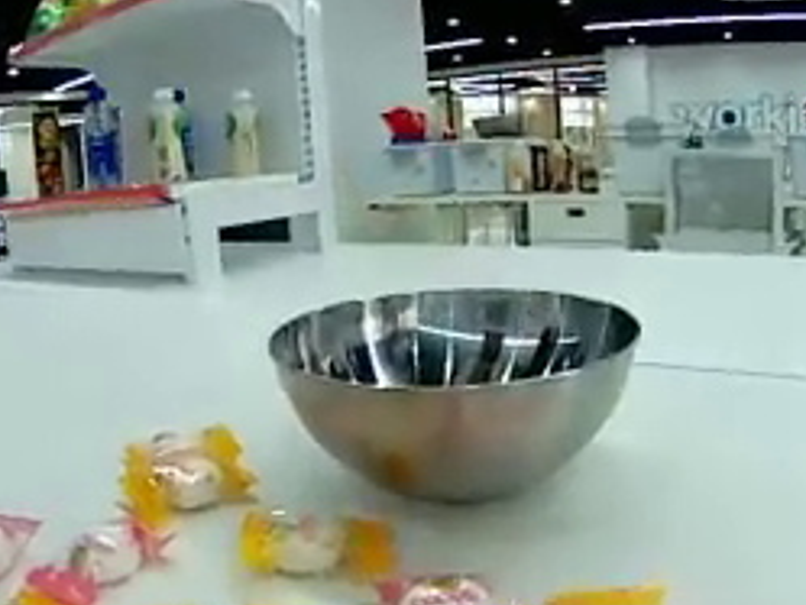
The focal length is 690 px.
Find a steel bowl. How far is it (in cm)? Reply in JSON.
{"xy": [464, 393], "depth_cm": 27.4}
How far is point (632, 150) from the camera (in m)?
2.257
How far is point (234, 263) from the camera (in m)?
1.312
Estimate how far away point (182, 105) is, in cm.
145.3
